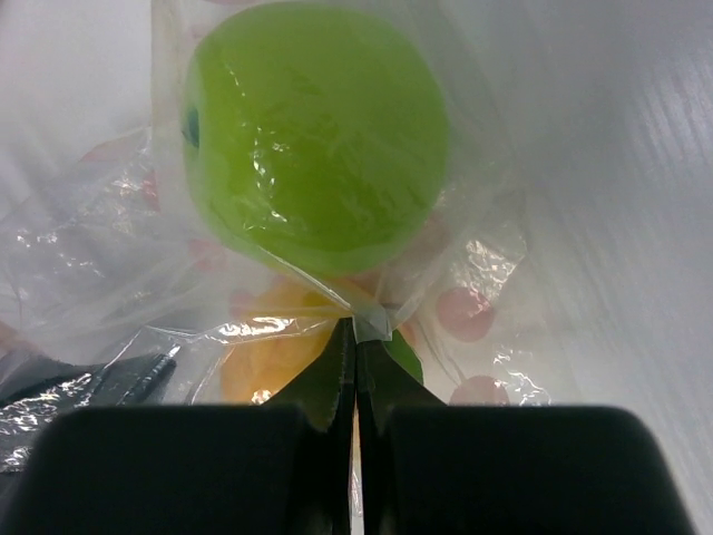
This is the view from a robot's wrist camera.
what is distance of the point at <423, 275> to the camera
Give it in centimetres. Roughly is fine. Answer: It's 19 centimetres away.
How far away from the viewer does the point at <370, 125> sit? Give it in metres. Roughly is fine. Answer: It's about 0.14 metres away.
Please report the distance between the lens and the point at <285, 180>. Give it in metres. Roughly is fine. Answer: The camera is 0.14 metres from the point at <285, 180>.
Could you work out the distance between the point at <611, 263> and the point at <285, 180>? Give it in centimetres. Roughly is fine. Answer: Somewhere around 12 centimetres.
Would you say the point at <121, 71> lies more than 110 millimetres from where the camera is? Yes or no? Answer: Yes.
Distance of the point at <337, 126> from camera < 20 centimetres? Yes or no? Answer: Yes.
